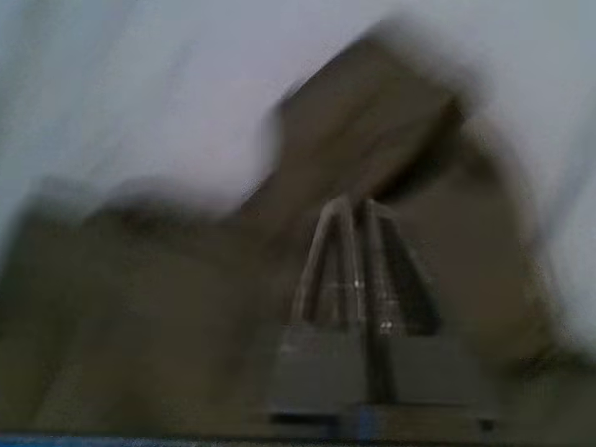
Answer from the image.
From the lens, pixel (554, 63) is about 13.3 inches away.
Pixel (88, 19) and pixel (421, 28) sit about 12.2 inches from each other.
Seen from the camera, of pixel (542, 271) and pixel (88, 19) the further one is pixel (88, 19).
